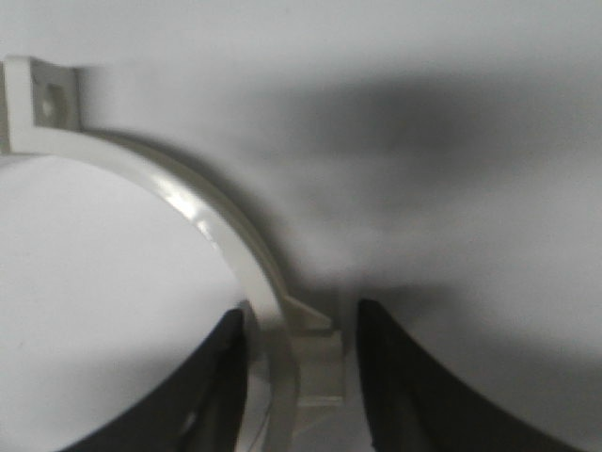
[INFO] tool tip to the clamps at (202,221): 1.6 inches
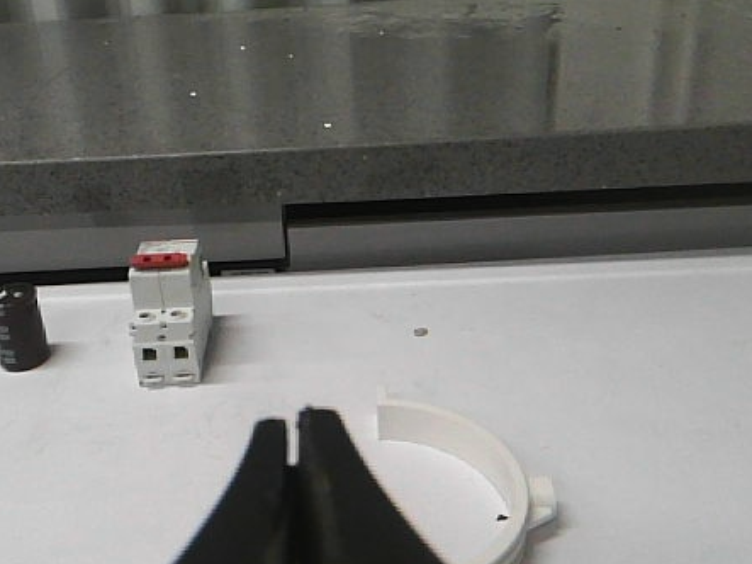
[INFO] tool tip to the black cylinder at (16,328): 16.3 inches
